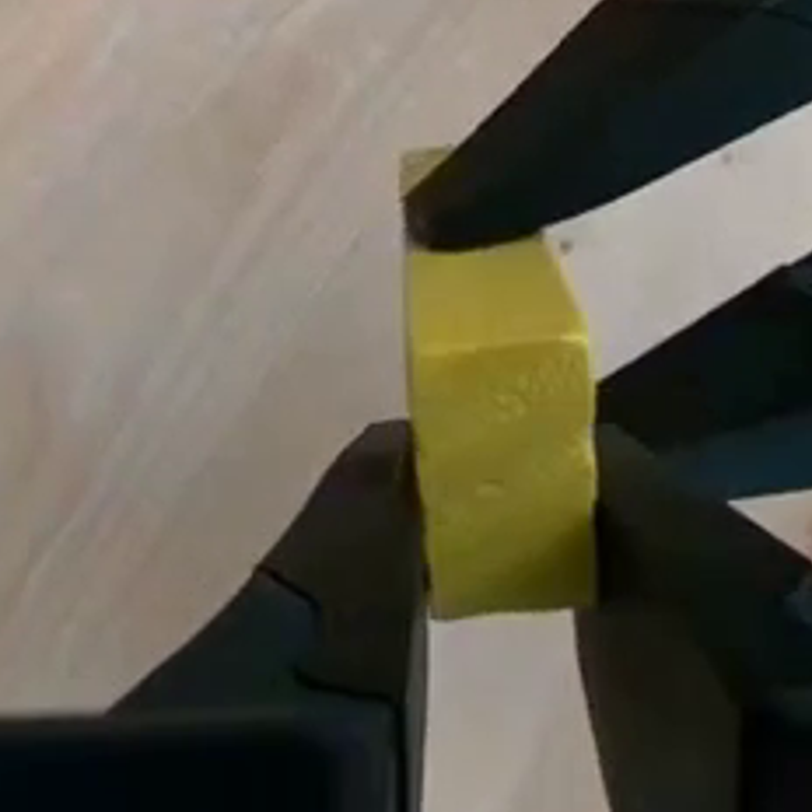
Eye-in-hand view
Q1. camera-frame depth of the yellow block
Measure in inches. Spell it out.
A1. three inches

